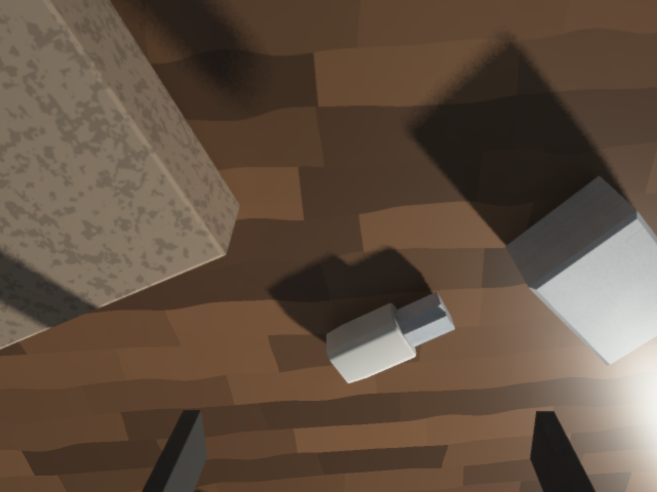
Which is nearer in depth, the plug at (386, 336) or the block at (605, 272)? Use a full sentence.
Of the plug at (386, 336) and the block at (605, 272), the one in front from the camera's view is the block.

What's the camera's distance to the surface at (263, 287)? Use a full sentence.
As far as I can tell, the surface at (263, 287) is 17.0 cm from the camera.

What's the range from the camera to the surface at (473, 245)? Use a full sentence.
The distance from the camera to the surface at (473, 245) is 16.3 cm.

